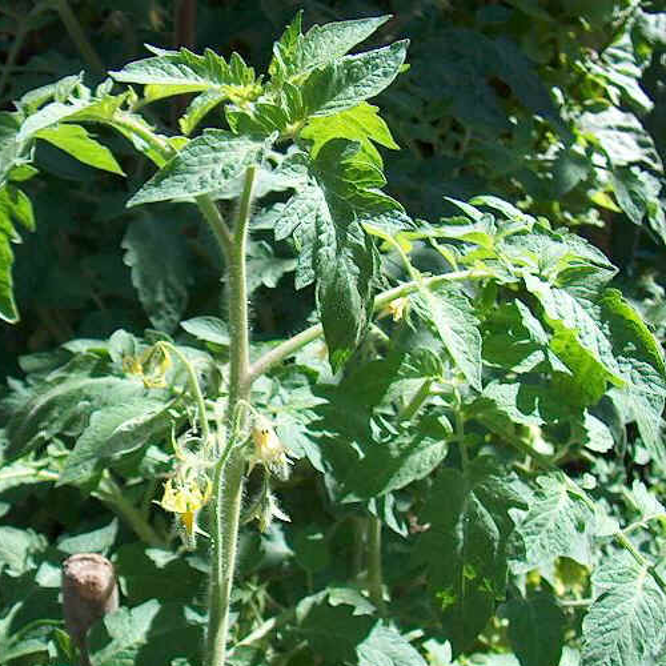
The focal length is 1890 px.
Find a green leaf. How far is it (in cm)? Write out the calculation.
Location: (336, 239)
Endpoints: (336, 140), (338, 366)
Apparent size = sqrt((338 - 336)**2 + (366 - 140)**2) = 226 px
Actual size ~ 8.4 cm
Distance from the camera = focal length * actual size / apparent size = 1890 * 8.4 / 226 = 70.2 cm
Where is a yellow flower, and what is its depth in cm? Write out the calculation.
Location: (184, 502)
Endpoints: (179, 481), (193, 536)
Apparent size = sqrt((193 - 179)**2 + (536 - 481)**2) = 57 px
Actual size ~ 2.2 cm
Distance from the camera = focal length * actual size / apparent size = 1890 * 2.2 / 57 = 72.9 cm
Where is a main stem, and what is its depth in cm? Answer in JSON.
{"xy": [224, 492], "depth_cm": 78.5}
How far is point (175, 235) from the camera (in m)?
1.09
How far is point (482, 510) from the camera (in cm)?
82.7
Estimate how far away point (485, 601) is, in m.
0.83
